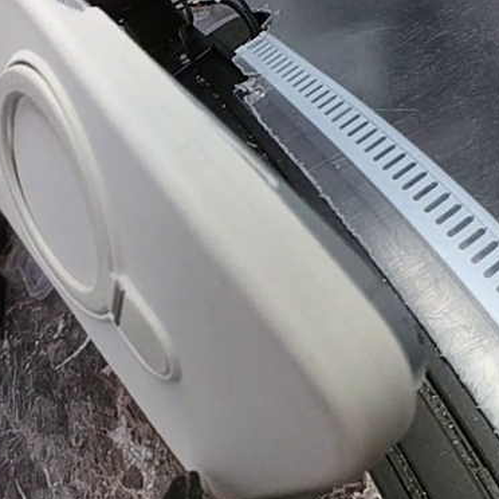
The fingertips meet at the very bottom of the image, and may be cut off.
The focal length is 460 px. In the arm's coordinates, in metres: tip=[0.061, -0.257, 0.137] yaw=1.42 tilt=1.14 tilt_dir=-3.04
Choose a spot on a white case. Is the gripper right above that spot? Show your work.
White case: at (219, 298)
Where the gripper would land: (236, 490)
Gap right in the picture ≈ 0.027 m, ignoring height (the point only appears left of the landing spot because of the viewpoint)
Gap up in the picture ≈ 0.014 m
Picture right, in the arm's axes = (cos(yaw), sin(yaw)) = (cos(1.42), sin(1.42)) = (0.150, 0.989)
Picture up, in the arm's axes = (-sin(yaw), cos(yaw)) = (-0.989, 0.150)
Move = gap right × picture right + gap up × picture up = 0.027 × (0.150, 0.989) + 0.014 × (-0.989, 0.150) = (-0.010, 0.029) m
Goal = tip + move = (0.061, -0.257) + (-0.010, 0.029) = (0.051, -0.228) m
Length of the move = √((-0.010)² + 0.029²) = 0.031 m
Lined up (within 0.02 m)? 0.031 ≥ 0.02, so no
